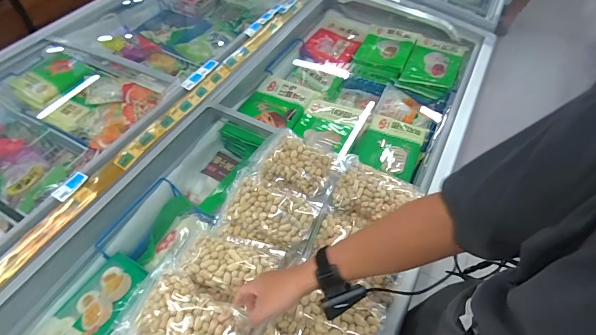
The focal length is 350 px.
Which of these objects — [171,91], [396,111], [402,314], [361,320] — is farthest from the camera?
[396,111]

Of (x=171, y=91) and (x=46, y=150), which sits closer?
(x=171, y=91)

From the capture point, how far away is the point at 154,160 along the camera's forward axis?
993 mm

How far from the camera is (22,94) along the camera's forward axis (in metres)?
1.294

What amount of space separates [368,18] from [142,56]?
992 millimetres

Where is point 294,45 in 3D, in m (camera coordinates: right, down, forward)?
(-0.016, -0.500, 1.444)

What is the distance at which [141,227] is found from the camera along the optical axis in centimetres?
97.0

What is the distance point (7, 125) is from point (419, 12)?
5.360ft

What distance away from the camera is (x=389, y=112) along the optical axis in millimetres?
1283

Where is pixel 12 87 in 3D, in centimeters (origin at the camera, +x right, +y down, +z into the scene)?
(-103.1, -29.1, 127.9)

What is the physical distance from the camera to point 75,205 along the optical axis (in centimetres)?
84.3

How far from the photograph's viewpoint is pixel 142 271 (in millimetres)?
869

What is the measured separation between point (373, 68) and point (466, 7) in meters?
0.598

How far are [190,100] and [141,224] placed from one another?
1.291ft

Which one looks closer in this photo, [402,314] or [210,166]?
[402,314]

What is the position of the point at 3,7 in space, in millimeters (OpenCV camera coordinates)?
(-1594, -868, 1916)

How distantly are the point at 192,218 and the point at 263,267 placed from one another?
0.419 meters

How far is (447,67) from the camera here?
1327 mm

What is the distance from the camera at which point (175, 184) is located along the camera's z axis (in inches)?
40.92

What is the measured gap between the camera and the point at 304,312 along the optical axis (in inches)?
25.76

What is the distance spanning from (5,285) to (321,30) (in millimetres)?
1388

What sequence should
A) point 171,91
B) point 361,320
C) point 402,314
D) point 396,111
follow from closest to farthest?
1. point 361,320
2. point 402,314
3. point 171,91
4. point 396,111

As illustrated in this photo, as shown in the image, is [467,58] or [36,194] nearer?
[36,194]
